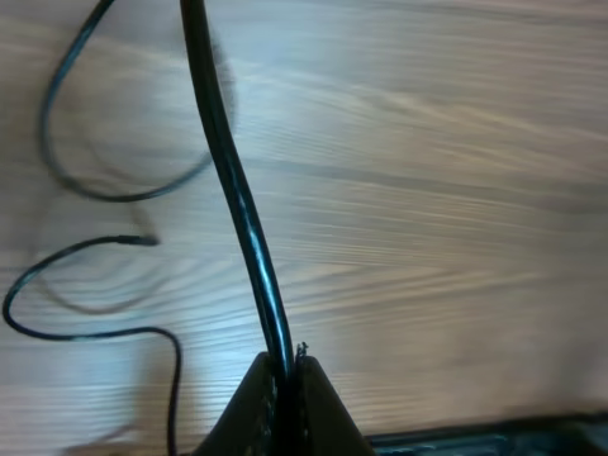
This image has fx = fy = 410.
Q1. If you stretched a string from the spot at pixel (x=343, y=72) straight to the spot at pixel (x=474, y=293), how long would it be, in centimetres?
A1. 27.9 centimetres

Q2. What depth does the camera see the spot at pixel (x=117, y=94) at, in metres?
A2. 0.297 metres

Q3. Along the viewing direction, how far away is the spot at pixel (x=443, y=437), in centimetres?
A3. 49.6 centimetres

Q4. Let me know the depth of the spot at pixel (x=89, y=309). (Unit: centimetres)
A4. 33.2 centimetres

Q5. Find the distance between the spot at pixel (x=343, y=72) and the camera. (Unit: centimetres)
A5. 34.5 centimetres

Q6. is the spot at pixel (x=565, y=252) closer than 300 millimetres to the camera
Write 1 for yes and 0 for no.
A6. 0

